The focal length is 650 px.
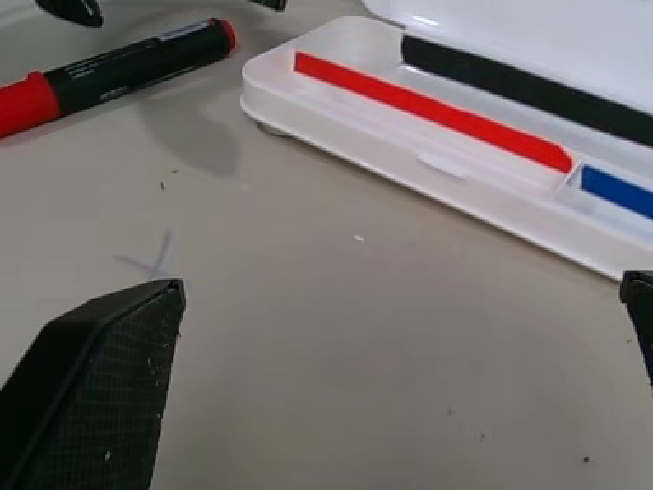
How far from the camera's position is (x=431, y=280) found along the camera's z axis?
212 mm

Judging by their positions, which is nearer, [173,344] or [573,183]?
[173,344]

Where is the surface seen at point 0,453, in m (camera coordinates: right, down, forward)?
(-0.030, 0.019, 0.060)

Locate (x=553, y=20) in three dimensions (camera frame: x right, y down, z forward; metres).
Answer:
(0.098, -0.097, 0.276)

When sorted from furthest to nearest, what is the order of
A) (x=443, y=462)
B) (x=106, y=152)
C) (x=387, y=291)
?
(x=106, y=152) > (x=387, y=291) > (x=443, y=462)

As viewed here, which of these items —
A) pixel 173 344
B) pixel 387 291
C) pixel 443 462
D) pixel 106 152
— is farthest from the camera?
pixel 106 152

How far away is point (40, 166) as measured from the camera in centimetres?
25.0

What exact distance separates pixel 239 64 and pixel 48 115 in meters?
0.096

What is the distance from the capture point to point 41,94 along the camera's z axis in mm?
265

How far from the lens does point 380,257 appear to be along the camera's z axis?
8.64 inches

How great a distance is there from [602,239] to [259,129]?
0.481 ft

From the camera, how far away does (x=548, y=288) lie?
0.210m

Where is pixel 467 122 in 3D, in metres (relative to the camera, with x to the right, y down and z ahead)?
(0.057, -0.049, 0.260)

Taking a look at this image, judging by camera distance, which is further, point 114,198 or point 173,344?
point 114,198

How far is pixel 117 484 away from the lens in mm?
75

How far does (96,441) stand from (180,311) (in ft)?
0.115

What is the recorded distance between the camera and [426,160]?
8.96 inches

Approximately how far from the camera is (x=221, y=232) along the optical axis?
22.6 cm

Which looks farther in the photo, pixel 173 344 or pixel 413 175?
pixel 413 175

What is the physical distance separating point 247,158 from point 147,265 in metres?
0.071

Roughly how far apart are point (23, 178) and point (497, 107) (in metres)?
0.200

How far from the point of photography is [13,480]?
58mm

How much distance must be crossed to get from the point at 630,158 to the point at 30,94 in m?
0.246
